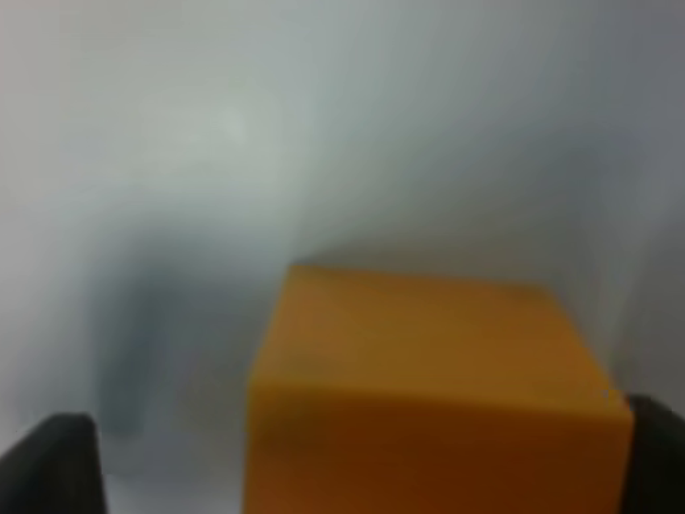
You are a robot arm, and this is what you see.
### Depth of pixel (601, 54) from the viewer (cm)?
about 11.0 centimeters

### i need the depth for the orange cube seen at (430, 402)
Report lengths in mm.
about 89 millimeters

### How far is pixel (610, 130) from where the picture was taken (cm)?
about 11.2 centimeters

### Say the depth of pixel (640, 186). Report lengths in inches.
about 4.5 inches

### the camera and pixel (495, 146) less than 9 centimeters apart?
no

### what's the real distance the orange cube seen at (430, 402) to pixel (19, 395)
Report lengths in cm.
about 6.7 centimeters

